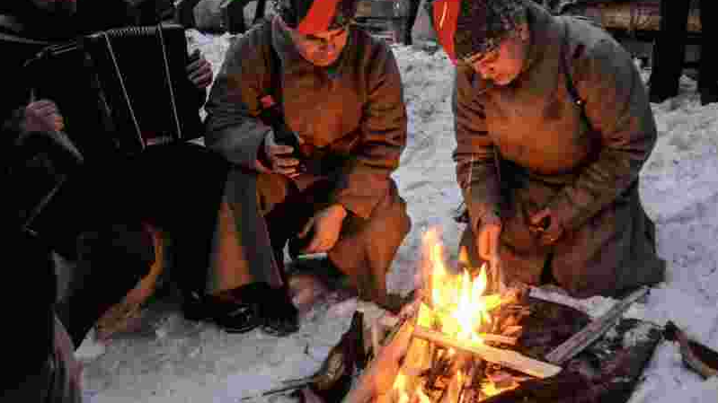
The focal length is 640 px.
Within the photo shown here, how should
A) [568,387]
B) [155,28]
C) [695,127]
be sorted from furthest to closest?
[695,127] > [155,28] > [568,387]

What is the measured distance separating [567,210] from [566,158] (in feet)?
1.00

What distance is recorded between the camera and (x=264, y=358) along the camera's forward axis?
3483mm

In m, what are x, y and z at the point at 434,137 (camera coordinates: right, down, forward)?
(0.79, -0.67, 6.72)

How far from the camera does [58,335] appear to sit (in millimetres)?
1564

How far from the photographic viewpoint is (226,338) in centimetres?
369

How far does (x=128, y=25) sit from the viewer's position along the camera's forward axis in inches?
160

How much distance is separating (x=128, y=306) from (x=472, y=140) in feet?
7.45

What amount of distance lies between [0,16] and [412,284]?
9.71ft

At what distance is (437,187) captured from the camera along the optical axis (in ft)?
18.4

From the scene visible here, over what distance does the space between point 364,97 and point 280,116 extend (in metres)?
0.52

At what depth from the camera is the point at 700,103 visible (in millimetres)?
6338

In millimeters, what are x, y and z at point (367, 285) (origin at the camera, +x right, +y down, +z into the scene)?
(49, 523, 3954)

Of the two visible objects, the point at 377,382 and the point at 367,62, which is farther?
the point at 367,62

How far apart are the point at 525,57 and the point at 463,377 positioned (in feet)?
5.42

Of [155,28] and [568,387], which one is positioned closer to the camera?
[568,387]

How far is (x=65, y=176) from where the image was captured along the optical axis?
3452mm

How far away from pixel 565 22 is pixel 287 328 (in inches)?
91.1

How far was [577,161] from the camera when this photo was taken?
364 centimetres

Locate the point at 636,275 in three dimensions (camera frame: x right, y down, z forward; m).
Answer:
(1.59, 0.43, 3.69)

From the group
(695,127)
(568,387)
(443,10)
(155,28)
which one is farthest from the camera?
(695,127)

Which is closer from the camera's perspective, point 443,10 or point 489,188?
point 443,10

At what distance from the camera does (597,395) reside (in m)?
2.73
